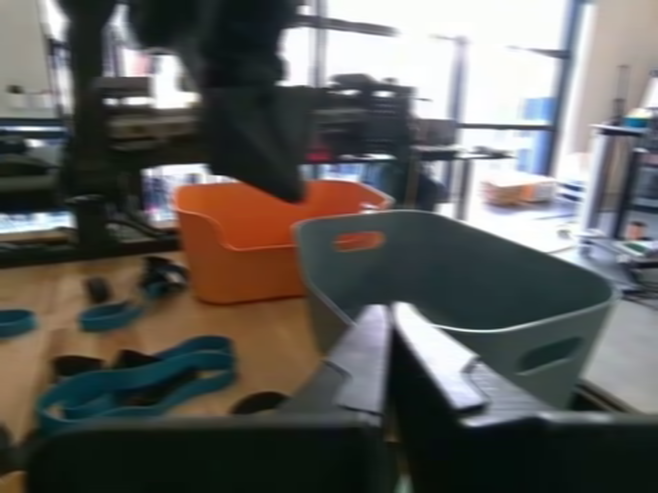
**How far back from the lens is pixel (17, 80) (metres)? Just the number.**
2.19

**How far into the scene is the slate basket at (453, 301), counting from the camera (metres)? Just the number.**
0.49

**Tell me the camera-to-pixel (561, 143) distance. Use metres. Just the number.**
4.70

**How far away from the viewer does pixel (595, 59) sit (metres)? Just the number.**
4.37

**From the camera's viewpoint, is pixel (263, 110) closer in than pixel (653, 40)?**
Yes

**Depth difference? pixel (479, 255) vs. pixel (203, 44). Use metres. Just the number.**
0.18

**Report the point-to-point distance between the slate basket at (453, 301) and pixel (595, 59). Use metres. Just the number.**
5.06

